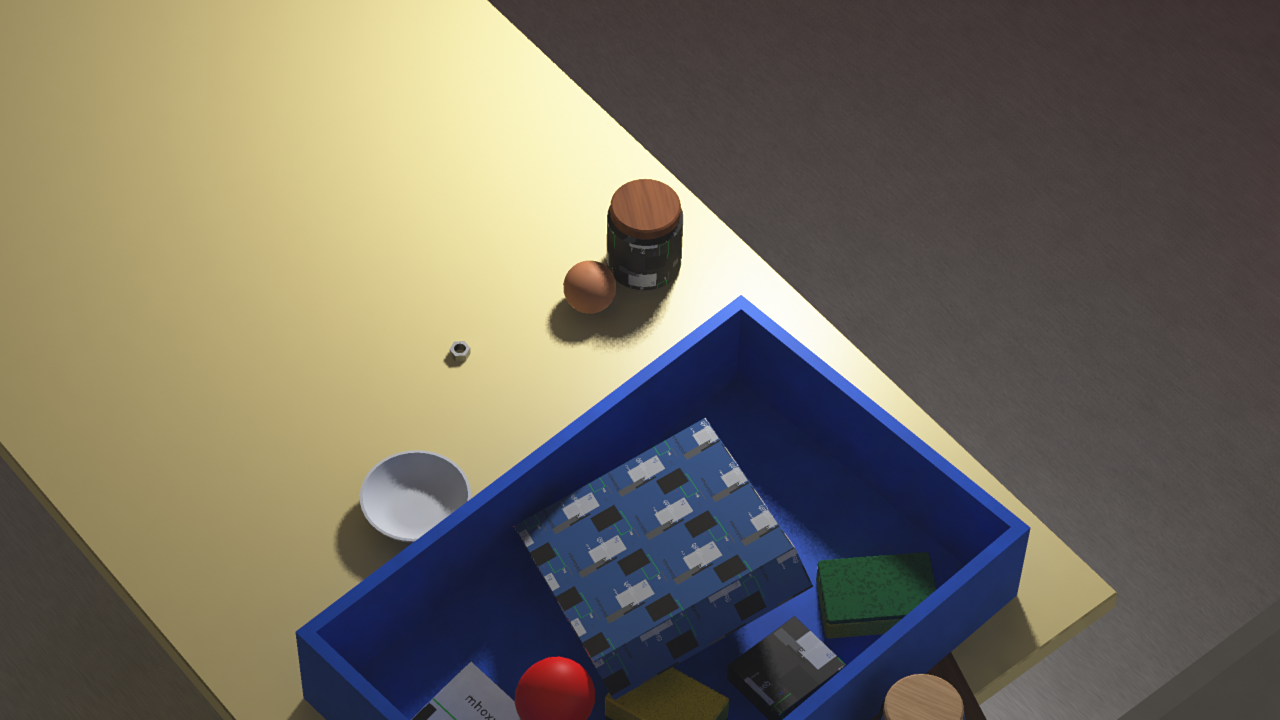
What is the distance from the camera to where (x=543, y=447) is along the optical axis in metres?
3.229

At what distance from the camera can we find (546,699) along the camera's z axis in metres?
3.050

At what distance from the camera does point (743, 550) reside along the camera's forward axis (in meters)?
3.110

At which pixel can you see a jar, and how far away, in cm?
(644,234), 343.0 cm

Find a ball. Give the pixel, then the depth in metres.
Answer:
(589, 287), 3.443 metres

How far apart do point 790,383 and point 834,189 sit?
1366 mm

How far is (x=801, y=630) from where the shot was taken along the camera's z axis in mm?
3209

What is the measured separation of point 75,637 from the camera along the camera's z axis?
13.776ft

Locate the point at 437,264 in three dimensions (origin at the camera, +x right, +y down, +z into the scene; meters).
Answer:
(-0.219, -0.103, 3.523)

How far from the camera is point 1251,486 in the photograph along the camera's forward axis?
437.9 cm

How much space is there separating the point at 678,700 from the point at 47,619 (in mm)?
1339

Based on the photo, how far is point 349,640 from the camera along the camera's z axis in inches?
124.16

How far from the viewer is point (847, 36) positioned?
4869 millimetres

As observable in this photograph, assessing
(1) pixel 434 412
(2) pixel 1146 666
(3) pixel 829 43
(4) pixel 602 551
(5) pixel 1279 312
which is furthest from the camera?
(3) pixel 829 43

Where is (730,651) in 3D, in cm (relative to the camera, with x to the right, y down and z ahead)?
(9.0, 28.9, 322.6)

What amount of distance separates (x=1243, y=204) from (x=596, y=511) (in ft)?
5.781

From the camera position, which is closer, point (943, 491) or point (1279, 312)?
point (943, 491)

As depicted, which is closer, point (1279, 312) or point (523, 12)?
point (1279, 312)

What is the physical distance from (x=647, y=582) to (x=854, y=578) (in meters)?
0.237
